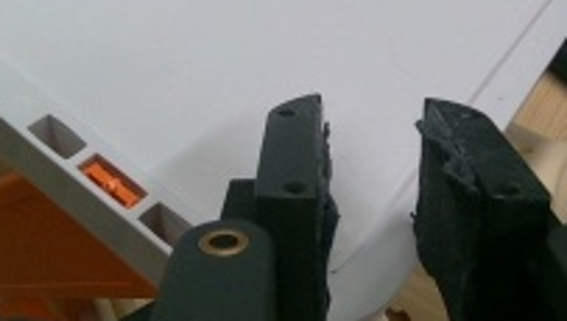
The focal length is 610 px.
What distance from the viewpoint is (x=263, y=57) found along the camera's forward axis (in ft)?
0.44

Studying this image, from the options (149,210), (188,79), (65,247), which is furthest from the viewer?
(65,247)

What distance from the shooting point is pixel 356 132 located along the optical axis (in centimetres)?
11.3

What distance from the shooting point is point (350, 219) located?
0.322 ft

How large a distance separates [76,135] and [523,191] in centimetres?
7.4

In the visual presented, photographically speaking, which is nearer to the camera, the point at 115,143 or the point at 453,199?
the point at 453,199

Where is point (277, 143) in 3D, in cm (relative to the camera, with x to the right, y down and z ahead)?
(-0.1, -0.2, 8.8)

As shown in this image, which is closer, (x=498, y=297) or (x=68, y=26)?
(x=498, y=297)

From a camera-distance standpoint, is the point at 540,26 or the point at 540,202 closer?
the point at 540,202

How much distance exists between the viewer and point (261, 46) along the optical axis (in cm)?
13.8

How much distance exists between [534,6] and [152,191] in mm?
125

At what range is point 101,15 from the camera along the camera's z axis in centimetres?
13.5

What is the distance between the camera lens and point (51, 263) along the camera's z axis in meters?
0.15

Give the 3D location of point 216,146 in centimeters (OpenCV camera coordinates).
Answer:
(-1.1, -0.2, 10.5)

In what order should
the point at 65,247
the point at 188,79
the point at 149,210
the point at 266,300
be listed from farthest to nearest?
the point at 65,247, the point at 188,79, the point at 149,210, the point at 266,300

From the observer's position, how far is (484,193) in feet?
0.24

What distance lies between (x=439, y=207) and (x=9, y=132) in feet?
0.25

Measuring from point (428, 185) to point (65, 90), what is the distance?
0.07 m

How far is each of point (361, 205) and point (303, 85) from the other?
3.4 centimetres

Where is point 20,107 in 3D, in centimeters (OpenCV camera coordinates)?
(-4.6, -0.9, 10.9)

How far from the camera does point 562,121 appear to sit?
40.7cm

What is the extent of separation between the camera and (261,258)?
0.227 ft
